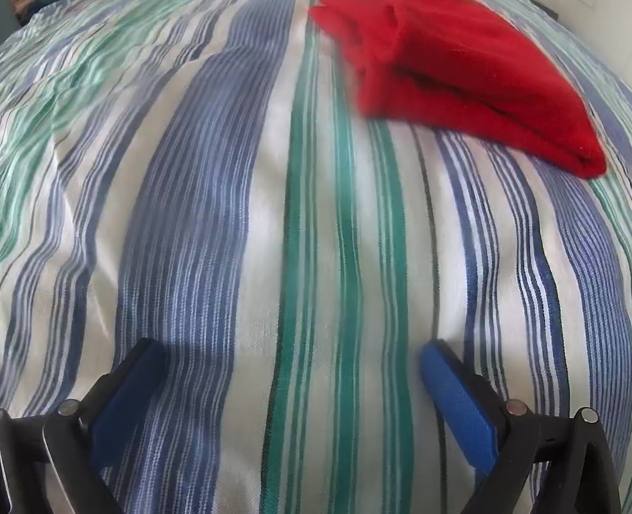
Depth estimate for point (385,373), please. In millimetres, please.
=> Depth: 90 mm.
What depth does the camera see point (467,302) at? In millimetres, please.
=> 101 mm.
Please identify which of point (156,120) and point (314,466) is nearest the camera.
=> Going with point (314,466).
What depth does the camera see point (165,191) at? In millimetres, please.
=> Close to 117 mm.
